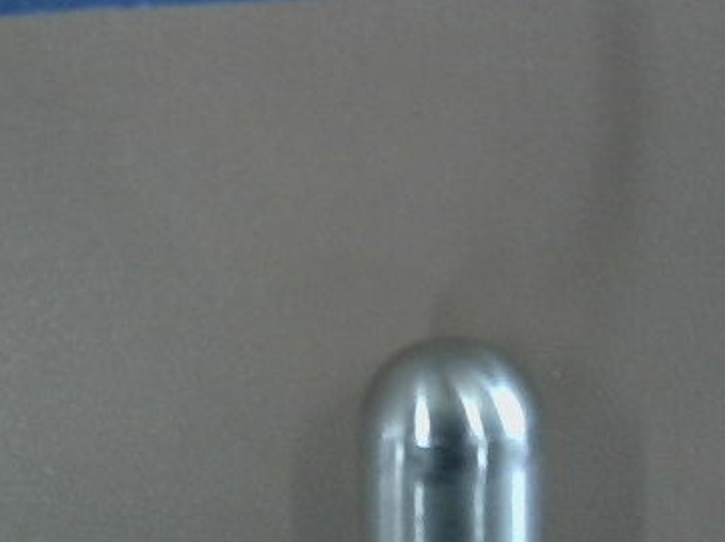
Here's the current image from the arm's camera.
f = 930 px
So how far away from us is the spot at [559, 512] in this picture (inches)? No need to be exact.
It's about 6in away.
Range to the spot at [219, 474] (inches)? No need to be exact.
Looks like 6in.
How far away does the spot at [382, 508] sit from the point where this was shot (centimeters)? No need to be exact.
About 14cm.
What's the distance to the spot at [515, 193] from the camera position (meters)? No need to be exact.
Roughly 0.13m from the viewpoint.
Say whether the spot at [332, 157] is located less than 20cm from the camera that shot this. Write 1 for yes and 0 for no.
1
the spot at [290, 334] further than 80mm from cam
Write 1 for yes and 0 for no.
1
